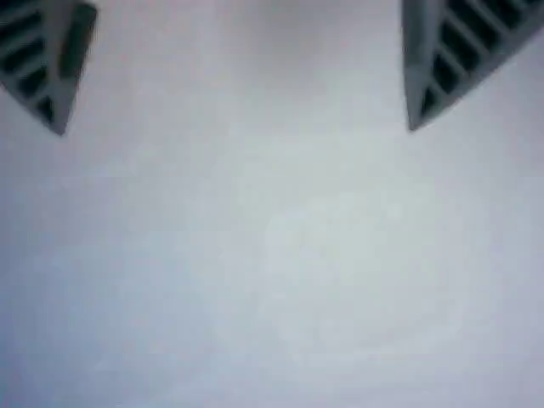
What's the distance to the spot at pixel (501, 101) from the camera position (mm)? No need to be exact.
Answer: 236
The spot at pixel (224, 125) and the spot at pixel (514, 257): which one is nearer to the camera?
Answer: spot at pixel (514, 257)
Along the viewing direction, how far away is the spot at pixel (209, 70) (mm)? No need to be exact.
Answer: 276
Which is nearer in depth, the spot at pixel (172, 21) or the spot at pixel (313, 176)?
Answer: spot at pixel (313, 176)
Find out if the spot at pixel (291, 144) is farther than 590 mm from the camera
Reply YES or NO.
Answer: NO
